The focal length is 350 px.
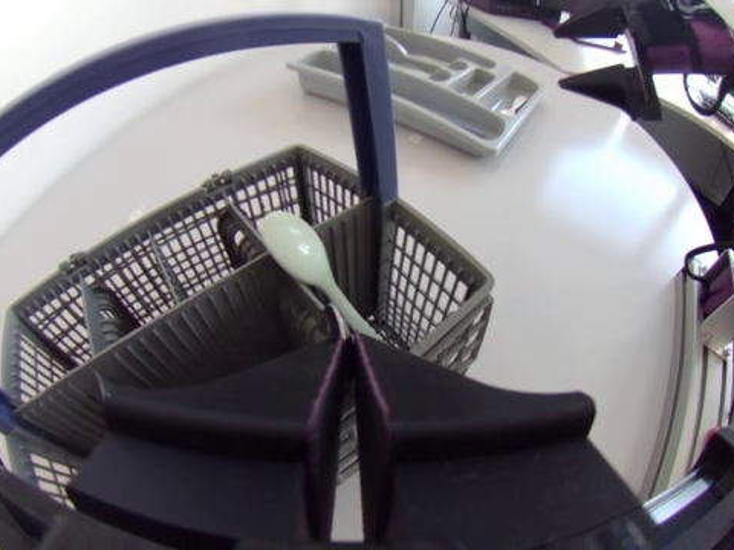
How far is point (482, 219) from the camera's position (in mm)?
350

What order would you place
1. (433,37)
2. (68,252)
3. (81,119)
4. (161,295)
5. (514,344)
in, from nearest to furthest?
(161,295)
(514,344)
(68,252)
(81,119)
(433,37)

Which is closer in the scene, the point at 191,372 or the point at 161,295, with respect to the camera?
the point at 191,372

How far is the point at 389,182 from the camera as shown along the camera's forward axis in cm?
19.4

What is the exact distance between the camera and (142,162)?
0.42 m

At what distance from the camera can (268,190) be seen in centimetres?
24.1

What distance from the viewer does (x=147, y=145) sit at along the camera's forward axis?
44.8 cm

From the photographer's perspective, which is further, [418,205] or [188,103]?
[188,103]

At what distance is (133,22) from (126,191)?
1.134 feet

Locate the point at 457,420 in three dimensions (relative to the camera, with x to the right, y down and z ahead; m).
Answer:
(0.012, 0.019, 0.042)

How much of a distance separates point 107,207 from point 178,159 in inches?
4.87

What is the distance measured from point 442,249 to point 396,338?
0.311 ft

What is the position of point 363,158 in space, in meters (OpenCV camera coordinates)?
(-0.002, -0.064, 0.184)

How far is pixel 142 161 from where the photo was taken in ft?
1.39

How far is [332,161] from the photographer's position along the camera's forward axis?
219mm

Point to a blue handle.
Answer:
(103, 84)

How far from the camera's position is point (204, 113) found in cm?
49.2

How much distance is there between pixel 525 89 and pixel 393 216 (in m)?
0.50
